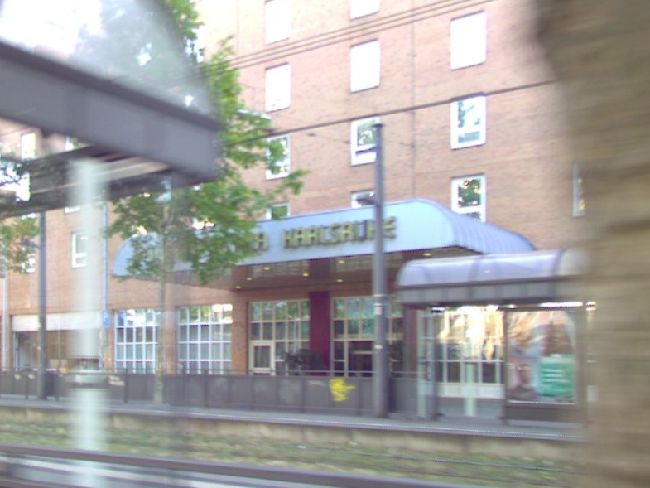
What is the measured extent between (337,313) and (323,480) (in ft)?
63.2

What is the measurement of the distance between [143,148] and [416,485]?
24.3 feet

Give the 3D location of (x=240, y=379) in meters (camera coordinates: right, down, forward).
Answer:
(-3.50, 5.48, 34.38)

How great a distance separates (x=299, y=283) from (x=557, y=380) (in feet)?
58.9

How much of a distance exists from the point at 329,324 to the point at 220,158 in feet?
93.1

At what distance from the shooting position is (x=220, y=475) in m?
10.9

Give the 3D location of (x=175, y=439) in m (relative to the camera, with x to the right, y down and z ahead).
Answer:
(-2.84, 3.63, 15.45)

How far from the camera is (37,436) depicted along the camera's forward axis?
15852mm

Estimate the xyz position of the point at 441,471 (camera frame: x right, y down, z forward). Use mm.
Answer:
(1593, 3084, 11820)

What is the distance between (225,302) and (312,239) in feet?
36.9

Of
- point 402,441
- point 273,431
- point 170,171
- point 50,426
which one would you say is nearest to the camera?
point 170,171

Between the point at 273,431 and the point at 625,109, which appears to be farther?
the point at 273,431

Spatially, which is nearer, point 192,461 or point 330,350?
point 192,461

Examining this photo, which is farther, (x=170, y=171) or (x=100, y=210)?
(x=170, y=171)

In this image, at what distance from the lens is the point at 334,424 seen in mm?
15352

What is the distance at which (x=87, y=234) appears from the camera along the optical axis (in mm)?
3736

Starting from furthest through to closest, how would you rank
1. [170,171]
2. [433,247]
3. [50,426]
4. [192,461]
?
[433,247] > [50,426] > [192,461] > [170,171]

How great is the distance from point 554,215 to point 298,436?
16.5 m

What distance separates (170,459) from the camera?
41.4 feet

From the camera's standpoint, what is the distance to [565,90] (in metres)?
3.15

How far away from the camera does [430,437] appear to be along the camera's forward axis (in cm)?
1412

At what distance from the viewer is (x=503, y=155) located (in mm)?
30217

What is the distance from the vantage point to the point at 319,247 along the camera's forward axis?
24818 millimetres
